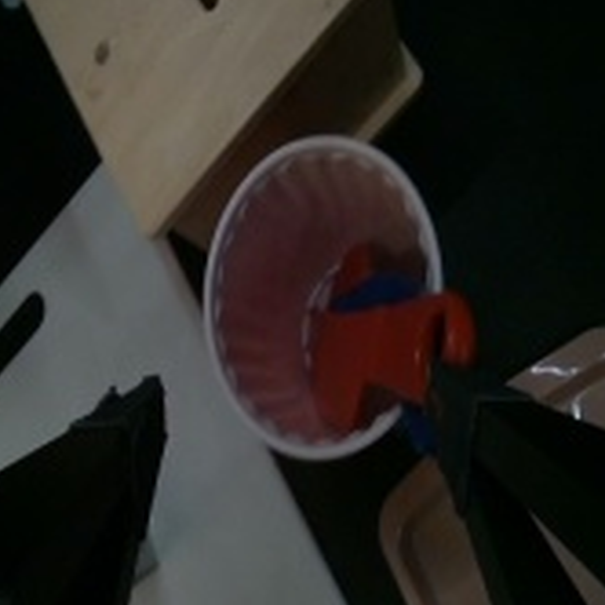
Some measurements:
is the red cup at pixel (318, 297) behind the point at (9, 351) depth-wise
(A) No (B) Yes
A

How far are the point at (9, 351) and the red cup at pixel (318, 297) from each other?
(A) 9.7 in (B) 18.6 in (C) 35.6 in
A

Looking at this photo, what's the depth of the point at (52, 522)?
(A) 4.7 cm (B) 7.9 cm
B

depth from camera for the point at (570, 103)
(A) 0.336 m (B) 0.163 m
A

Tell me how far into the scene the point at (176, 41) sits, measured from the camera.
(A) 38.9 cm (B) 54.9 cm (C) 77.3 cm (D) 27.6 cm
D

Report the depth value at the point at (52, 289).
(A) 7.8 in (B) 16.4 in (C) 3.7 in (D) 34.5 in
B

